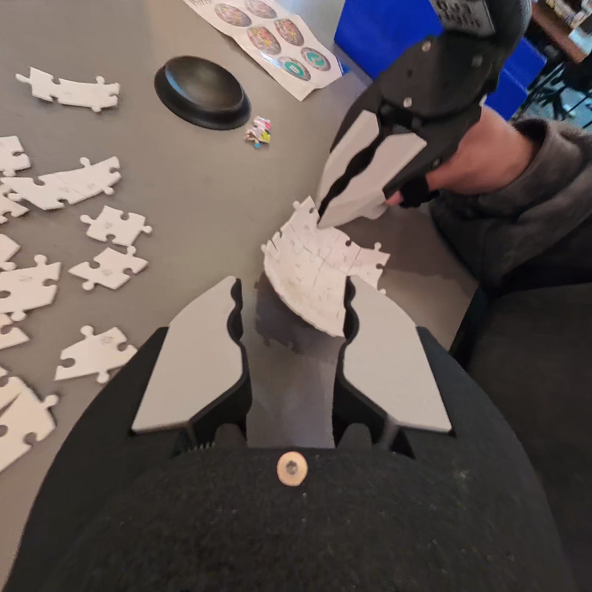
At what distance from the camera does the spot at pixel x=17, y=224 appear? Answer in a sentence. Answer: It's roughly 157 millimeters from the lens.
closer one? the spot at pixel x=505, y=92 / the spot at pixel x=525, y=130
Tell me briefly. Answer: The spot at pixel x=525, y=130.
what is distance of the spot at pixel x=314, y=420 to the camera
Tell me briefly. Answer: Depth: 180 millimeters.
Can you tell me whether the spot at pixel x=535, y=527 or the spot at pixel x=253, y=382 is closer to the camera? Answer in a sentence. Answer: The spot at pixel x=535, y=527 is closest.
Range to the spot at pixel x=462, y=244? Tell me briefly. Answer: 290 millimeters.
